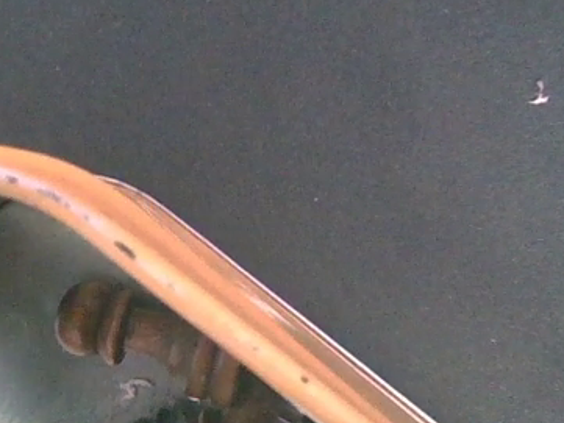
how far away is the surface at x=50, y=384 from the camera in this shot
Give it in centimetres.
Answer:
9.5 centimeters
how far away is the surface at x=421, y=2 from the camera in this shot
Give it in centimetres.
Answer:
10.5 centimeters
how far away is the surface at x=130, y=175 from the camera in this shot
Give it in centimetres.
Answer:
9.8 centimeters
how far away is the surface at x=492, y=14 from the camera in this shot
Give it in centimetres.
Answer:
10.6 centimeters
